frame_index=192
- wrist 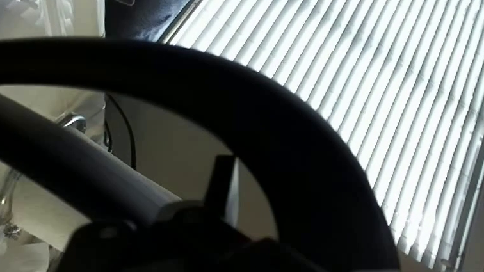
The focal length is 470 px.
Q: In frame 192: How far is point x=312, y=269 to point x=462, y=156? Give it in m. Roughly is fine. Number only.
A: 1.6
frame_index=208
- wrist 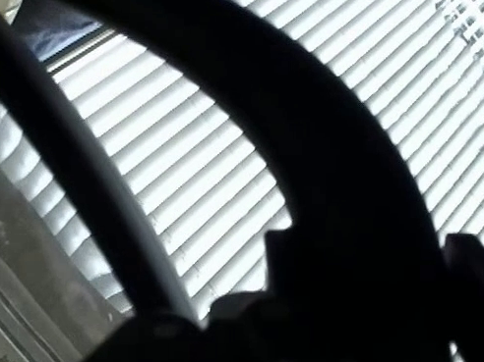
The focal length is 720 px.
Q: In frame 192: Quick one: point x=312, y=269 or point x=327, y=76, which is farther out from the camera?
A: point x=327, y=76
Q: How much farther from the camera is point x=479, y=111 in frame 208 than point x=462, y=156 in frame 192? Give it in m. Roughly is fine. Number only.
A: 0.4
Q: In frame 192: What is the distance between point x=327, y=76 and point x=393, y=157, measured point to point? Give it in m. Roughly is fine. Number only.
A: 0.3
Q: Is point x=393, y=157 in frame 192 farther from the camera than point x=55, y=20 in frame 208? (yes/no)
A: yes
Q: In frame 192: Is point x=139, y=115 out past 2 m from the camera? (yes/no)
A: no
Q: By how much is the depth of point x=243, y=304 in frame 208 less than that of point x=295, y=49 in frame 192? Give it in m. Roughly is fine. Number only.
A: 1.4
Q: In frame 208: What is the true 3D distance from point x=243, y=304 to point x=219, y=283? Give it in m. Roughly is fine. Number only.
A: 1.3
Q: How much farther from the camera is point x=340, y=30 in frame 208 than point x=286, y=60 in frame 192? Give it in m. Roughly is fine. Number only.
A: 0.3
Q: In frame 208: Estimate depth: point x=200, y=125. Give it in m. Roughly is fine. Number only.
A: 1.5
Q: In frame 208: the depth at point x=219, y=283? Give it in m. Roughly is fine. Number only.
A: 1.4
